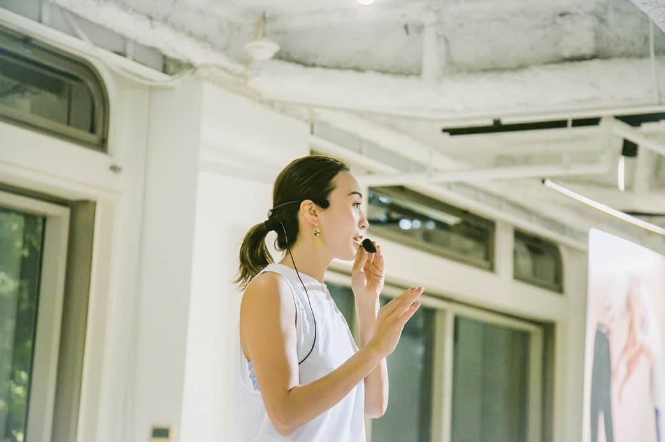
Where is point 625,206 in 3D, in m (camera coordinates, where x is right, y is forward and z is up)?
(2.03, 6.20, 0.10)

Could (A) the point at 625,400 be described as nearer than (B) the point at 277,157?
No

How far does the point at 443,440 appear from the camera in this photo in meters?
6.04

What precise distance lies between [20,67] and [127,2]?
47 cm

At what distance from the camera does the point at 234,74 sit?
374cm

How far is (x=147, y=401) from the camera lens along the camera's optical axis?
3.56 m

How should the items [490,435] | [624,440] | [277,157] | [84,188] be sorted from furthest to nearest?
[490,435]
[624,440]
[277,157]
[84,188]

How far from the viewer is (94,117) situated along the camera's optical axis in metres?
3.57

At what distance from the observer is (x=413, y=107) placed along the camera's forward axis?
12.2ft

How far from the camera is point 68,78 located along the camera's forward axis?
3.48m

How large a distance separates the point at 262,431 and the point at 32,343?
7.29 ft

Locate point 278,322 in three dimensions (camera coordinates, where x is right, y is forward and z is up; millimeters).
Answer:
(-91, 1498, -170)

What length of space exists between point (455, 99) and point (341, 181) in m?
2.08

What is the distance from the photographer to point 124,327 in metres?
3.62

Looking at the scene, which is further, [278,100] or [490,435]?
[490,435]

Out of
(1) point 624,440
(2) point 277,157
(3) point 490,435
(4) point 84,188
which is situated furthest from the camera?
(3) point 490,435

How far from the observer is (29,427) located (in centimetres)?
344

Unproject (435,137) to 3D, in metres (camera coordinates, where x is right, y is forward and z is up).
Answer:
(0.61, 5.33, 0.50)

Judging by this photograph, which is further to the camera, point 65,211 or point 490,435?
point 490,435

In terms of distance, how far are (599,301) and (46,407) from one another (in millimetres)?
2807

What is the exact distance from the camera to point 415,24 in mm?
3898

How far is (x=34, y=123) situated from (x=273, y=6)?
1.15 meters

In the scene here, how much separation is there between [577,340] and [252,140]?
14.5 ft
